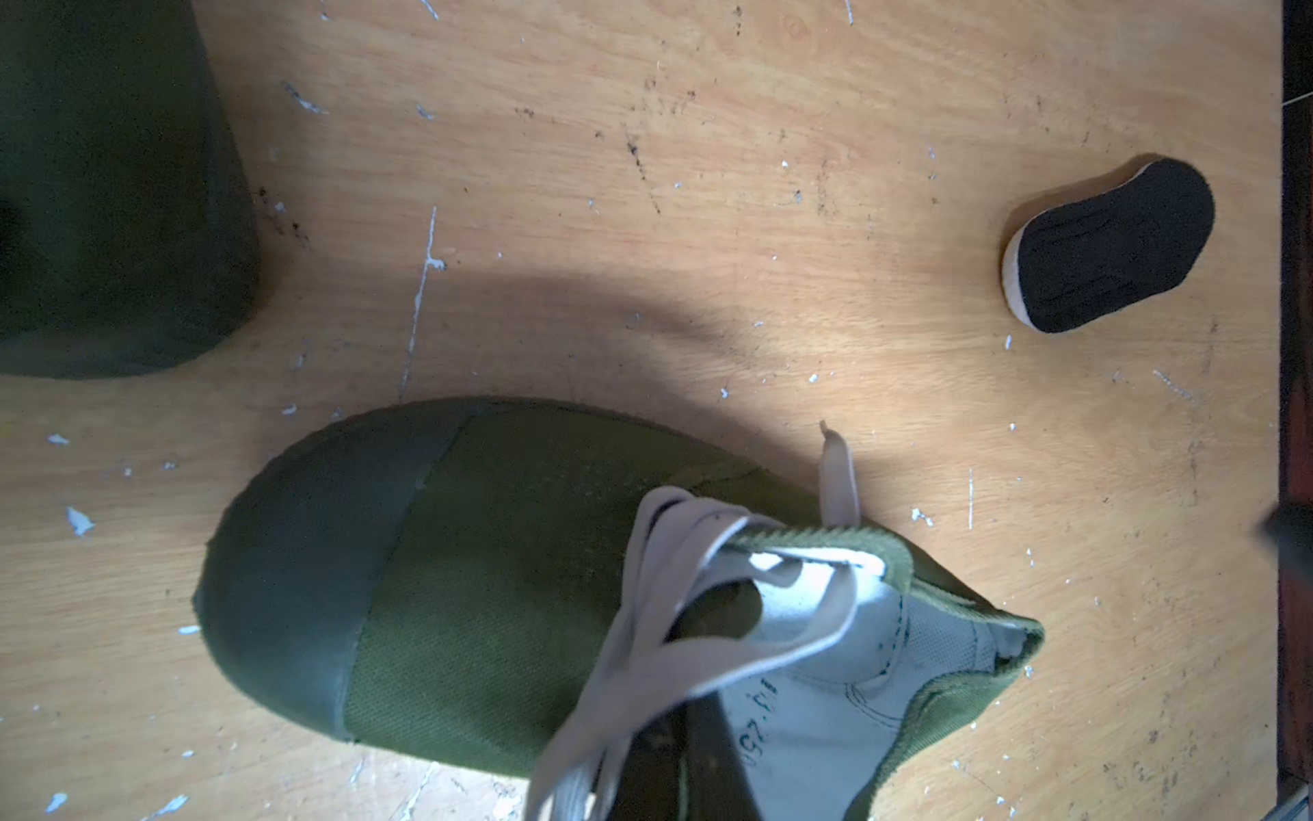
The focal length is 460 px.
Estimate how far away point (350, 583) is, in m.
0.12
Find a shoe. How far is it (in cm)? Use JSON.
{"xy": [494, 579], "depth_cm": 12.3}
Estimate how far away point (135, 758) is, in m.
0.13
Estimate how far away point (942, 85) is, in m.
0.24
